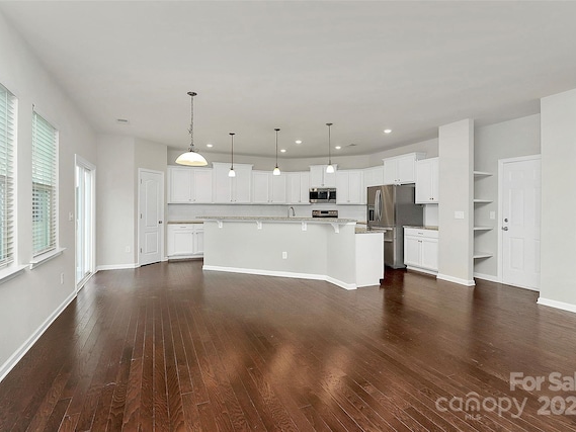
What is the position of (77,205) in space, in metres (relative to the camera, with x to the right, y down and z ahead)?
(-3.55, -0.17, 5.39)

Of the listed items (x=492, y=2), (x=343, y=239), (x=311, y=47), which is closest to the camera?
(x=492, y=2)

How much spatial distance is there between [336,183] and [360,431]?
6960 millimetres

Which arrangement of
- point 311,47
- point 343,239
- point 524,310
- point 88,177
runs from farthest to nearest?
point 88,177 → point 343,239 → point 524,310 → point 311,47

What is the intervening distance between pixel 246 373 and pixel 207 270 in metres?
4.13

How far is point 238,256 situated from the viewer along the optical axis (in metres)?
6.14

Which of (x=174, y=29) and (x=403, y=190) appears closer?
(x=174, y=29)

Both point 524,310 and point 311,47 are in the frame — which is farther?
point 524,310

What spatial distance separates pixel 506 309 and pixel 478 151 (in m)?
3.04

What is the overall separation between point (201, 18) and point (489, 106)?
415cm

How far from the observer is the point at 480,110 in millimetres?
4766

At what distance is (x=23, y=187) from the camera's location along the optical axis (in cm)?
283

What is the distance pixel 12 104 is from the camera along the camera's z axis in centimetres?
268

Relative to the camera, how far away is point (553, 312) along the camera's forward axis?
3857mm

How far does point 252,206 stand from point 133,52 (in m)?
5.91

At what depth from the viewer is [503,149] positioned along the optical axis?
17.6ft

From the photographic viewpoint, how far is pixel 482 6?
235 cm

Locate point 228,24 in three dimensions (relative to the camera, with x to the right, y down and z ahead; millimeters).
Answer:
(-488, -1563, 2600)

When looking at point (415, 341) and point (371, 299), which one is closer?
point (415, 341)

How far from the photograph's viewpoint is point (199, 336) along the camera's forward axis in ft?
10.2

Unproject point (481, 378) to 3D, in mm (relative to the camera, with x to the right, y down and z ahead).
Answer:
(1426, 1203, 2332)

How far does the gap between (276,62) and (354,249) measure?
2.82 metres

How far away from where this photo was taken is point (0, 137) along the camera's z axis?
2.50 meters
